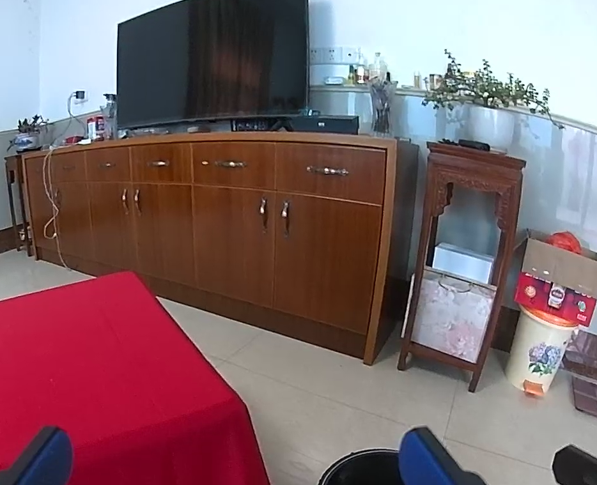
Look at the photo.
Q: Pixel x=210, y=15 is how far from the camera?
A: It's 1.63 m away.
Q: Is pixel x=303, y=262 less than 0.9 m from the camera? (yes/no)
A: No.
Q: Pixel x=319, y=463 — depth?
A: Pixel x=319, y=463 sits about 0.86 m away.
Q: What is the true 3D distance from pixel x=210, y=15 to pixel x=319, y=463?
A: Somewhere around 1.88 m.
